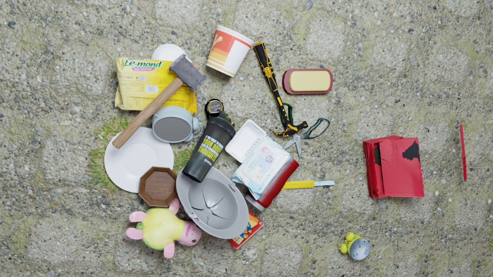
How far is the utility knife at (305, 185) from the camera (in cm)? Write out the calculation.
Opposite edges: (284, 185), (335, 182)
Actual size across the line of sight ~ 17.8 cm
Size in pixels = sqrt((335 - 284)**2 + (185 - 182)**2) = 51 px
Focal length ~ 350 px
Distance = focal length * actual size / size in pixels = 350 * 17.8 / 51 = 122.2 cm
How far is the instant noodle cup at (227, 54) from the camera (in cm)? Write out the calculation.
Opposite edges: (236, 32), (218, 71)
Actual size across the line of sight ~ 13.2 cm
Size in pixels = sqrt((236 - 218)**2 + (71 - 32)**2) = 43 px
Distance = focal length * actual size / size in pixels = 350 * 13.2 / 43 = 107.4 cm
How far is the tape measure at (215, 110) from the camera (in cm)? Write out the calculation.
Opposite edges: (214, 98), (214, 116)
Actual size across the line of sight ~ 5.8 cm
Size in pixels = 116 - 98 = 18 px
Distance = focal length * actual size / size in pixels = 350 * 5.8 / 18 = 112.8 cm
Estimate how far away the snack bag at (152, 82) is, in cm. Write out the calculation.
Opposite edges: (115, 92), (195, 97)
Actual size across the line of sight ~ 23.7 cm
Size in pixels = sqrt((195 - 115)**2 + (97 - 92)**2) = 80 px
Distance = focal length * actual size / size in pixels = 350 * 23.7 / 80 = 103.7 cm
